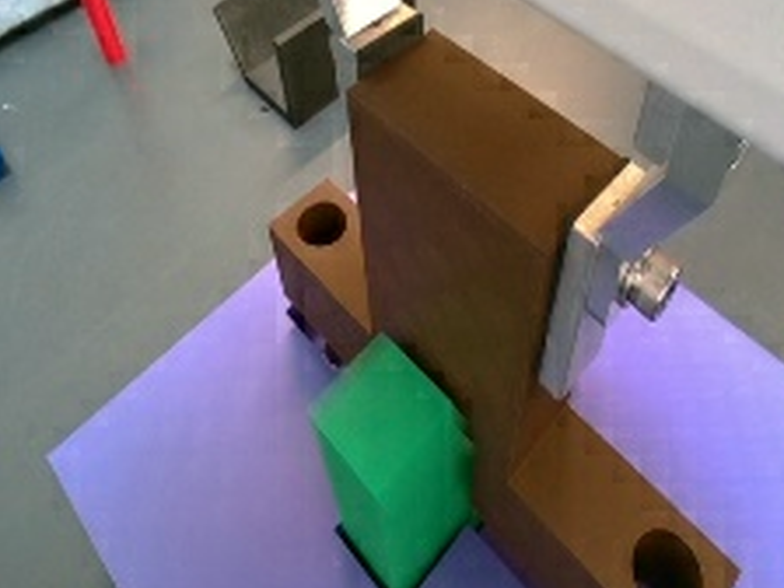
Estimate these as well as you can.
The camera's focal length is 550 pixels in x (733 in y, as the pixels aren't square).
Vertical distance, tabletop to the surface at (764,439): 5.3 centimeters
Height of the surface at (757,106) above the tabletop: 20.3 centimeters
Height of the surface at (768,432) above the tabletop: 5.3 centimeters
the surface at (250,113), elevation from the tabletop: 0.0 centimeters
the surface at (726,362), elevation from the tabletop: 5.3 centimeters
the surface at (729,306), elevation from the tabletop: 0.0 centimeters
